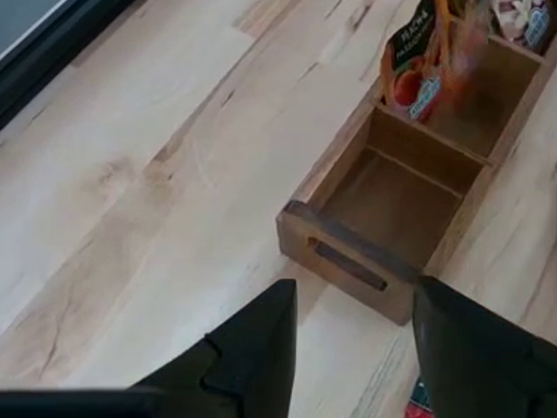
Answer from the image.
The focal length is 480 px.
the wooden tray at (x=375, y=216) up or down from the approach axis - Down.
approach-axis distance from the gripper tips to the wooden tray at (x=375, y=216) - 15.8 cm.
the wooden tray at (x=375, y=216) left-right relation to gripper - Right.
